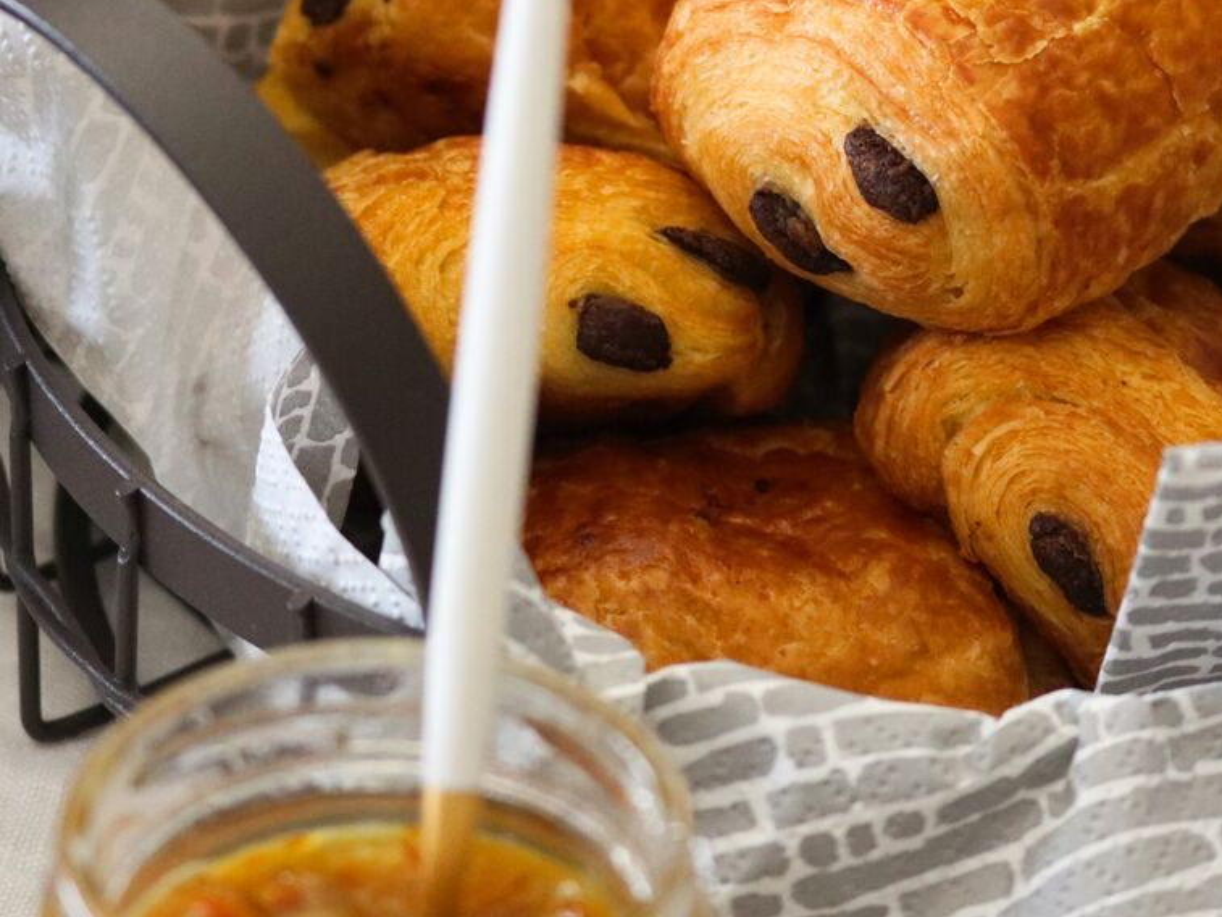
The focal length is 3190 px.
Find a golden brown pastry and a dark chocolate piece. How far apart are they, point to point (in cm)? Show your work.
Golden brown pastry: at (1008, 57), depth ≈ 39.2 cm
Dark chocolate piece: at (720, 255), depth ≈ 41.2 cm
Difference across the image ≈ 4.4 cm
Depth difference = 41.2 - 39.2 = 2.0 cm
Straight-line distance = √(difference across the image² + depth difference²) = √(4.4² + 2.0²) = 4.8 cm
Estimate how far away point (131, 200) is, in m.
0.421
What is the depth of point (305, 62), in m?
0.460
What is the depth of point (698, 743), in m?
0.350
